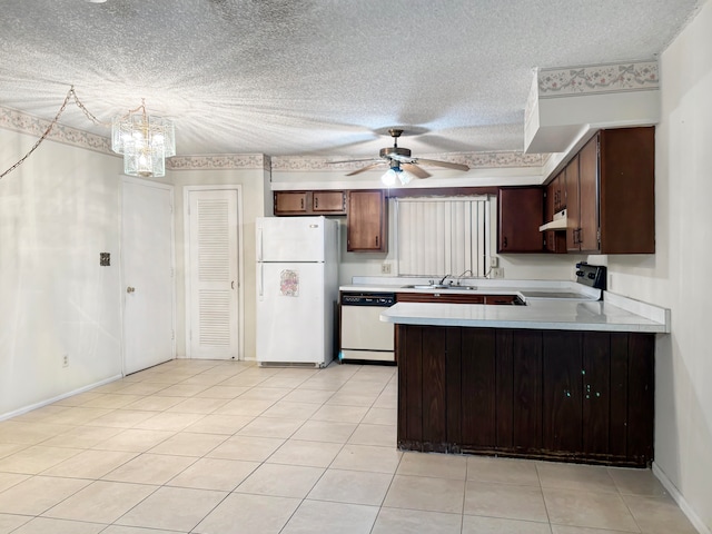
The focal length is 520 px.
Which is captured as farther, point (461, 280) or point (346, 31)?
point (461, 280)

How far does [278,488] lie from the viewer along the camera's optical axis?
277 cm

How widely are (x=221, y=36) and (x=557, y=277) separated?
452cm

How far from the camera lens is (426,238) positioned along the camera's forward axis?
6.20 metres

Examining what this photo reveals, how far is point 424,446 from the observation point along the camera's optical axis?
3287 millimetres

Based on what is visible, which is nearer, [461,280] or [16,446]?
[16,446]

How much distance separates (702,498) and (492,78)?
2.55 metres

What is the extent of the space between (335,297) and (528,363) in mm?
3283

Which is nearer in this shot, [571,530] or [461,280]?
[571,530]

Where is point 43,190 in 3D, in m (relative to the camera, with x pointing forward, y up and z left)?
(4.30, 0.63, 2.57)

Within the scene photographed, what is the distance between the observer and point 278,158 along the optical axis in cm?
616

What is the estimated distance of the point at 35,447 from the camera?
3.39 m

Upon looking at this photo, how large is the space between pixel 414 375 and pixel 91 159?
3.63 m

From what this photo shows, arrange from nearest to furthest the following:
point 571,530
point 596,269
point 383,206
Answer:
point 571,530 → point 596,269 → point 383,206

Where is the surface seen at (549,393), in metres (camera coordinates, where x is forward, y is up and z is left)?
(3.12, -0.75, -1.15)

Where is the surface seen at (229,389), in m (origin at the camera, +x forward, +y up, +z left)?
(4.80, -1.13, 1.16)

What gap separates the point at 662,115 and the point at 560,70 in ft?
2.08

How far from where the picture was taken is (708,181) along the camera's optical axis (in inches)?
89.1

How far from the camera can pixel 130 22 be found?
2.53 meters

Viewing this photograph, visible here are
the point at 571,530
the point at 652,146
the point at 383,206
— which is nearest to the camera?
the point at 571,530

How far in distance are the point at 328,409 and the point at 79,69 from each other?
9.60ft

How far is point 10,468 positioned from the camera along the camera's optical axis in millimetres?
3049

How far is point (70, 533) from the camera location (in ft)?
7.65
